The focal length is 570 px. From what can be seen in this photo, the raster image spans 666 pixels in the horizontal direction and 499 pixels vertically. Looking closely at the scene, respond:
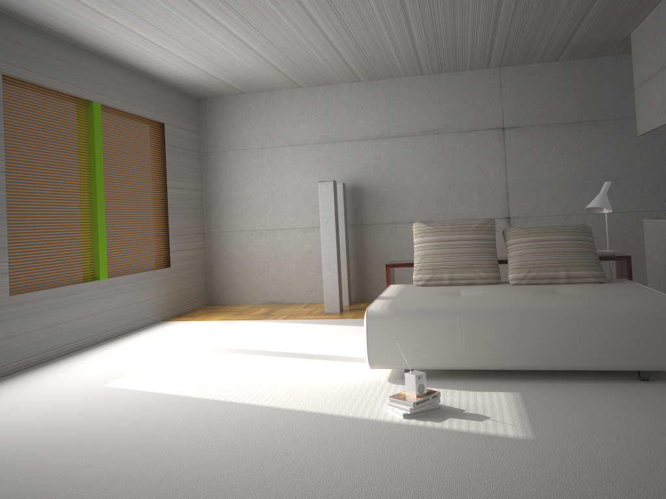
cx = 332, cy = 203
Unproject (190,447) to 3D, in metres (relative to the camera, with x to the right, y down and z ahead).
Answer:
(-0.76, 1.30, 3.07)

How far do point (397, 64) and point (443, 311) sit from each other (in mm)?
4229

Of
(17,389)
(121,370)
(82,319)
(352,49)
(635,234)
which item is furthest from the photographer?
(635,234)

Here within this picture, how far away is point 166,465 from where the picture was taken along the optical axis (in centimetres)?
285

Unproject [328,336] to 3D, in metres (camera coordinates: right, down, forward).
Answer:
(-0.04, 1.35, 5.81)

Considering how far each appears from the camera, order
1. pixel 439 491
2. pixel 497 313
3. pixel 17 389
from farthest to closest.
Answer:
pixel 17 389 > pixel 497 313 > pixel 439 491

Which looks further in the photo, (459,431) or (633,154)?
(633,154)

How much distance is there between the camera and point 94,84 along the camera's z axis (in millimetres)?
6270

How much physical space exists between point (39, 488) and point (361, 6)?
175 inches

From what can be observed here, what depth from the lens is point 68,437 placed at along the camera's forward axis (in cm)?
331

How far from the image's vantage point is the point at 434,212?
7.99 m

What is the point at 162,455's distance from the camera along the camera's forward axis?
2971 mm

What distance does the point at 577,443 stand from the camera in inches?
113

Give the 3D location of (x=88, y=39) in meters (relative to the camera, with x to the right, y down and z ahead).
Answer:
(-2.49, -1.67, 5.85)

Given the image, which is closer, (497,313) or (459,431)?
(459,431)

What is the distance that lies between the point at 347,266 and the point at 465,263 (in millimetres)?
2865

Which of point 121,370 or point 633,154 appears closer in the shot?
point 121,370

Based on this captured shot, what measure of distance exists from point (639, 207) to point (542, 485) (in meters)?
5.95

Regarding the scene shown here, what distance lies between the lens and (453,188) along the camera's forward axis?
7.93m

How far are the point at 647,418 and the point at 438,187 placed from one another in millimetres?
5045

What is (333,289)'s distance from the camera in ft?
24.0

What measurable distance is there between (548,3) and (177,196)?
17.1ft

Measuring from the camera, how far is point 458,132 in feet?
26.0
